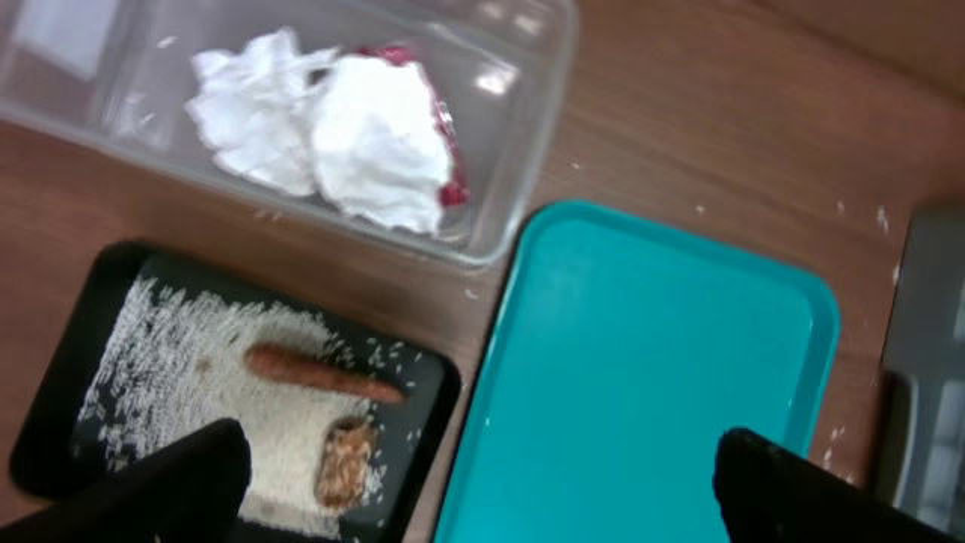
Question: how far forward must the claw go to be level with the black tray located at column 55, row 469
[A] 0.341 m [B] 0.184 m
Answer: [B]

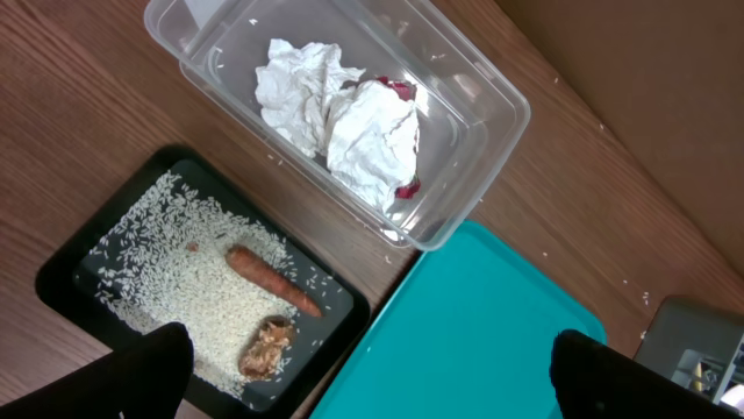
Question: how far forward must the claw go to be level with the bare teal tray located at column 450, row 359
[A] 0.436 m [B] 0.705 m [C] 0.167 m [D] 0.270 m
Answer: [D]

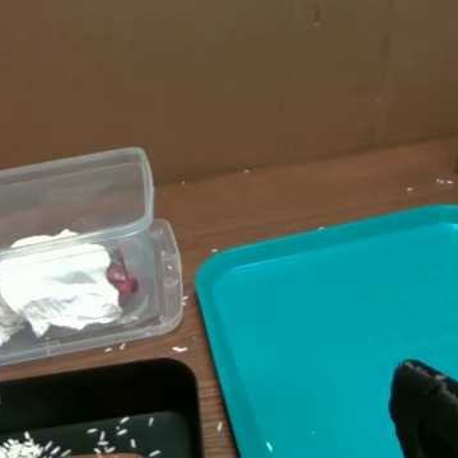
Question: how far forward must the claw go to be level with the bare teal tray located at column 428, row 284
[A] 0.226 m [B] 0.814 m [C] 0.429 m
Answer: [A]

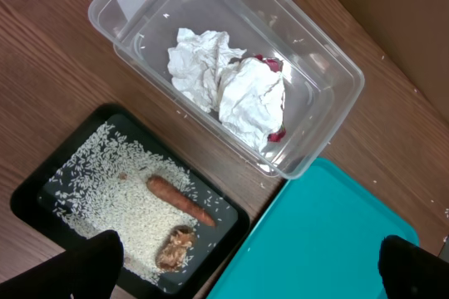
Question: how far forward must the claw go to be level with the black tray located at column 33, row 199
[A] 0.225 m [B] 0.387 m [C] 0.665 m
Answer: [A]

